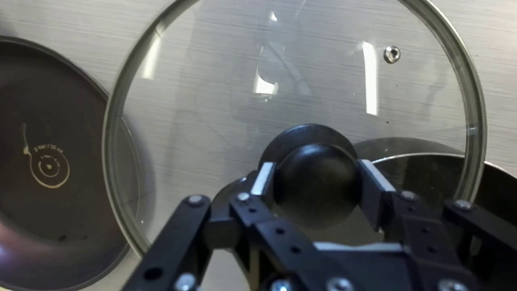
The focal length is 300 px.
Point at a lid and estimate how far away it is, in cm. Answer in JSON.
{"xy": [243, 69], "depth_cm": 34.6}
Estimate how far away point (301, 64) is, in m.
0.337
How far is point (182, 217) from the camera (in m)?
0.109
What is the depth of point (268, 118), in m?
0.354
